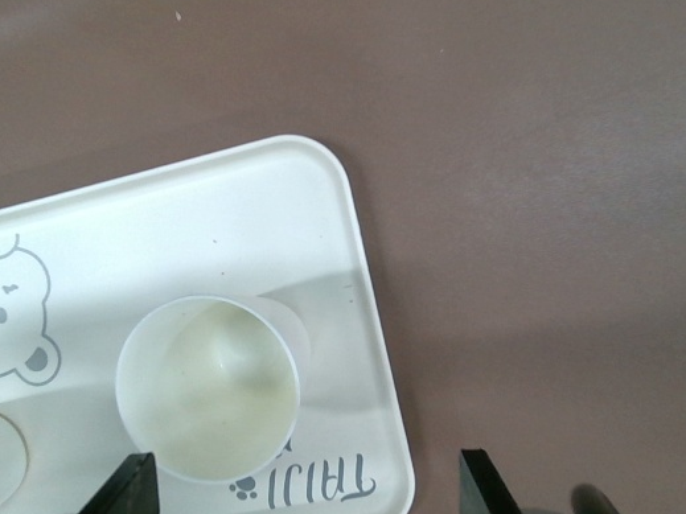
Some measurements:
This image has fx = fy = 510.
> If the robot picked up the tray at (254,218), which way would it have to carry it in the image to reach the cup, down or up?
down
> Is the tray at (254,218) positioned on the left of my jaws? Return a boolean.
true
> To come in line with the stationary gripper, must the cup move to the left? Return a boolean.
false
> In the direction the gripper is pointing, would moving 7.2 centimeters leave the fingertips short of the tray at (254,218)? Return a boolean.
true
